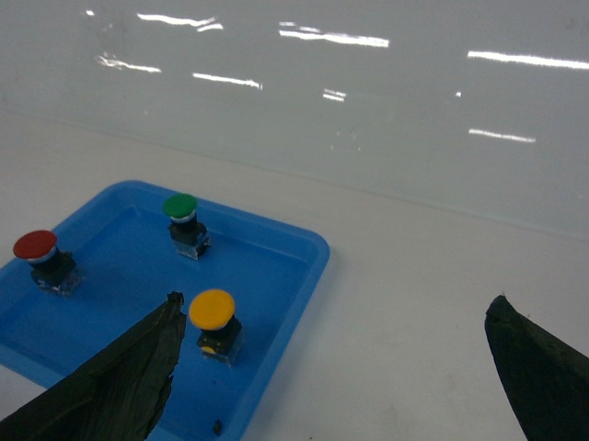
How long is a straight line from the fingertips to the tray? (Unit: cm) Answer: 34.5 centimetres.
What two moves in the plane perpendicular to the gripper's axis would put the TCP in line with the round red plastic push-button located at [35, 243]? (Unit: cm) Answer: Left 27.9 centimetres; down 12.8 centimetres.
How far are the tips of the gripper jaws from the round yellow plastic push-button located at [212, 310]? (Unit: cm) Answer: 22.3 centimetres.
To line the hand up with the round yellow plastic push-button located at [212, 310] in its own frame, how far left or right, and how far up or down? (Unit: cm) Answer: Left 8.4 centimetres; down 14.1 centimetres.
